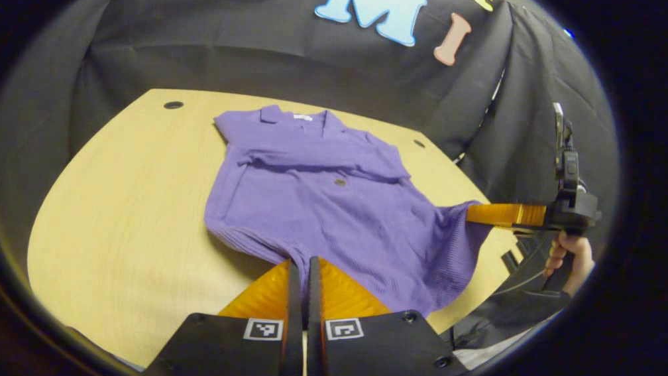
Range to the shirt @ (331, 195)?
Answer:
36.0cm
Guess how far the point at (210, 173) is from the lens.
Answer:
32.4cm
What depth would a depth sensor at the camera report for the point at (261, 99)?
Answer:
67.2cm
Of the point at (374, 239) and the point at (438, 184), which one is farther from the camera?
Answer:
The point at (438, 184)
